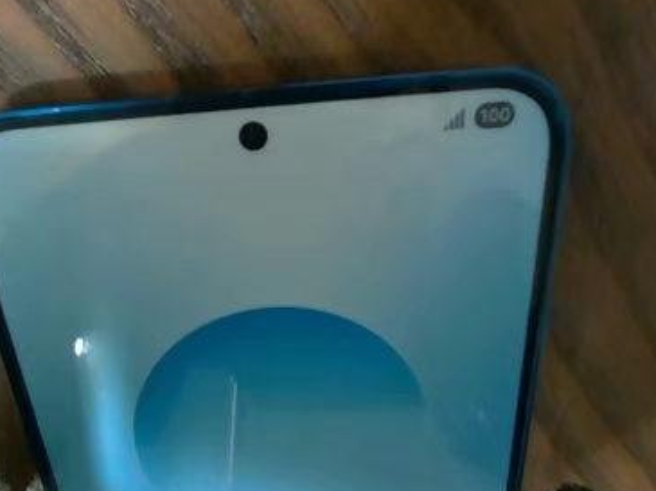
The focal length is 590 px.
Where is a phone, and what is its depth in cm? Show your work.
Location: (263, 254)
Endpoints: (2, 350), (538, 350)
Apparent span = 538 - 2 = 536 px
Physical span ≈ 7.9 cm
Depth = focal length × physical span / apparent span = 590 × 7.9 / 536 = 8.7 cm
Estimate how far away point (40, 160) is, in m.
0.072
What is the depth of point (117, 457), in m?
0.092
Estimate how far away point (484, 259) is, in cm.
8.0
